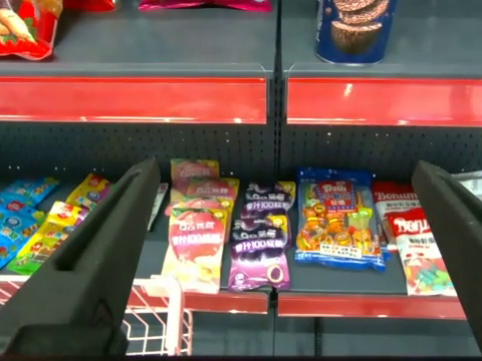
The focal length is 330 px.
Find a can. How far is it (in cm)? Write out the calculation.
Location: (354, 20)
Endpoints: (317, 32), (389, 32)
Size in the image = 389 - 317 = 72 px
Actual size ≈ 6.0 cm
Depth = focal length · actual size / size in the image = 330 · 6.0 / 72 = 27.5 cm
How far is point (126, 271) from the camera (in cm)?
9.4
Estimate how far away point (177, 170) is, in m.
0.740
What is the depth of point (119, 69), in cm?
28.5
